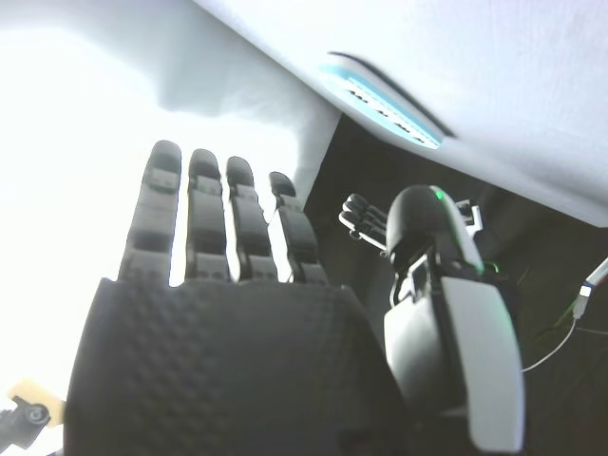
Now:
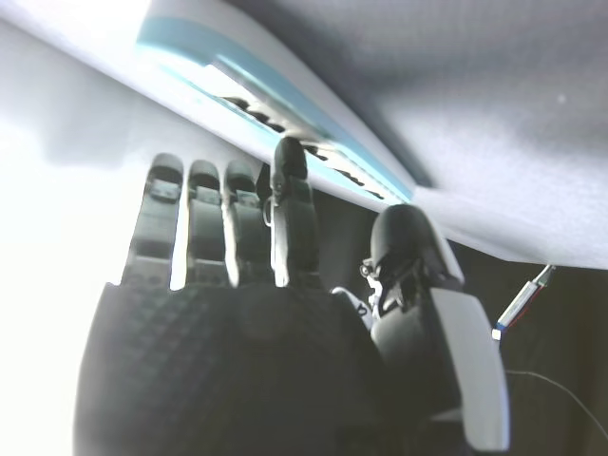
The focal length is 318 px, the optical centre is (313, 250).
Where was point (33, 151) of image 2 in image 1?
[153, 91]
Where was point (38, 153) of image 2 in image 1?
[156, 93]
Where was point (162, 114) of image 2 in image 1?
[257, 60]
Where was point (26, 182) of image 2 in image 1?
[146, 120]
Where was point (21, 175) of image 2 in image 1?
[142, 112]
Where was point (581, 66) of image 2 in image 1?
out of view
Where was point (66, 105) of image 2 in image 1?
[179, 50]
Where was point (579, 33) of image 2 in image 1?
out of view
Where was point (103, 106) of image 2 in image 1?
[208, 51]
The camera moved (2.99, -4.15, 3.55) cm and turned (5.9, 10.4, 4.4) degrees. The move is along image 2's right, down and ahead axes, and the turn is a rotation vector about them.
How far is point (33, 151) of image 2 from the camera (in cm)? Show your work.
In image 1: (153, 91)
Lens distortion: too large to triangulate
Estimated depth ~ 42.2 cm
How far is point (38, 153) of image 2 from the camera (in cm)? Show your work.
In image 1: (156, 93)
Lens distortion: too large to triangulate
Estimated depth ~ 42.8 cm
